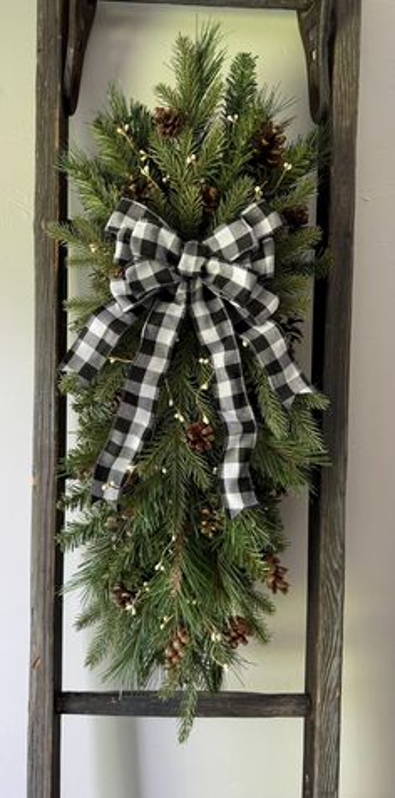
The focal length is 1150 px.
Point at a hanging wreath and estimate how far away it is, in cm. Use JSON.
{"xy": [186, 373], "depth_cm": 133.1}
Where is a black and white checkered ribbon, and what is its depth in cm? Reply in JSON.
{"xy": [216, 324], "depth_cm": 129.9}
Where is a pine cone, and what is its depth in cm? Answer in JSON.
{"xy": [270, 145], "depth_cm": 132.4}
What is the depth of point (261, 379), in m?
1.334
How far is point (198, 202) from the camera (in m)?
1.294
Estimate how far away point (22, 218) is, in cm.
151.2
